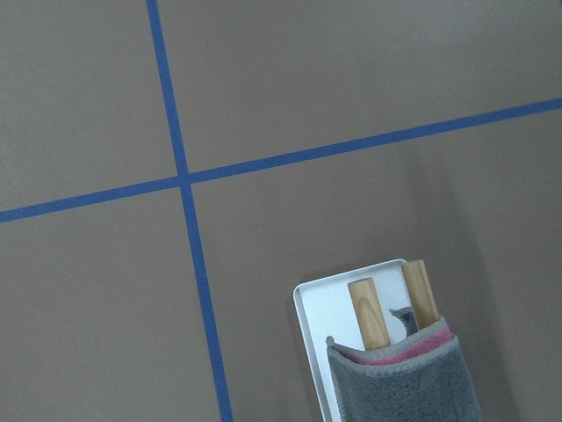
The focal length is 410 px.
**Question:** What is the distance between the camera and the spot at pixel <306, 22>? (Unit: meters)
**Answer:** Estimated at 0.394m.

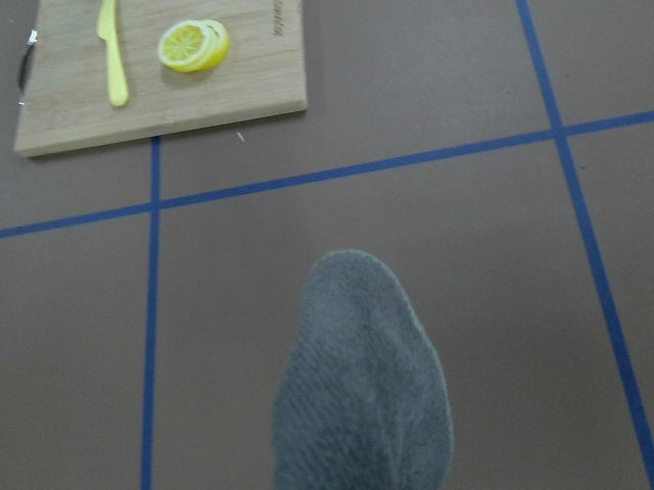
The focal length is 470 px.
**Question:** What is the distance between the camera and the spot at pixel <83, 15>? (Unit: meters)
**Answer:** Estimated at 0.562m.

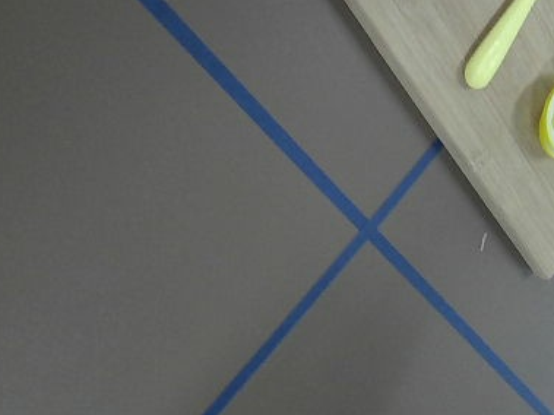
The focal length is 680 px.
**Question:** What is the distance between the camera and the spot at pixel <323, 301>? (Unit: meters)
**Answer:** Estimated at 0.477m.

